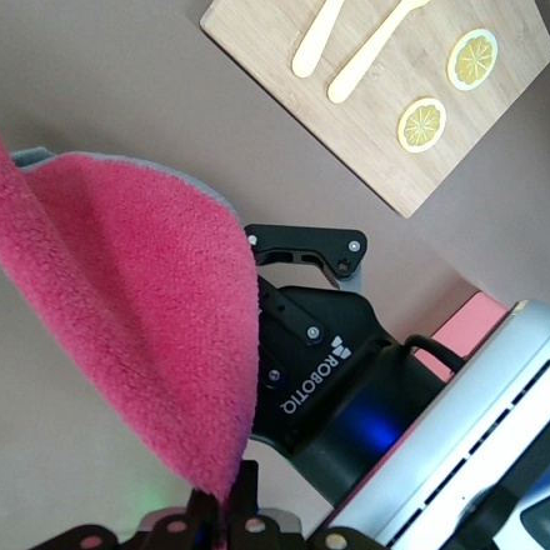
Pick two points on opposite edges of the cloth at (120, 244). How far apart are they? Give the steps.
Real size ~ 6.8 cm
Edges: (36, 312), (196, 184)
Size in pixels = sqrt((196 - 36)**2 + (312 - 184)**2) = 205 px
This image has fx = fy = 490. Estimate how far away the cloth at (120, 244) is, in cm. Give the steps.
Distance from the camera = focal length * real size / size in pixels = 490 * 6.8 / 205 = 16.3 cm
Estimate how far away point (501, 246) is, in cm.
71.6
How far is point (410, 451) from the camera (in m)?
0.157
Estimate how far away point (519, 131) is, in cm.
59.5
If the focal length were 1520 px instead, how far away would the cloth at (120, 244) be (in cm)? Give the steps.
Distance from the camera = focal length * real size / size in pixels = 1520 * 6.8 / 205 = 50.4 cm
